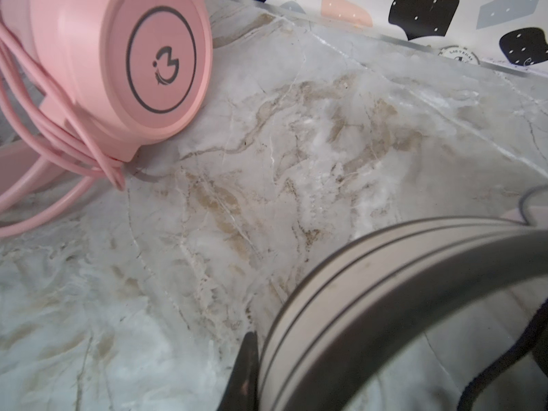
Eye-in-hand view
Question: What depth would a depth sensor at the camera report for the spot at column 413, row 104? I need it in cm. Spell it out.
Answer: Twenty centimetres

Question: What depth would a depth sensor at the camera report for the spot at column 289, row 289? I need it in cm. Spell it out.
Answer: Fourteen centimetres

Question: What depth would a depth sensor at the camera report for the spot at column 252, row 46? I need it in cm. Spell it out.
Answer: Twenty-two centimetres

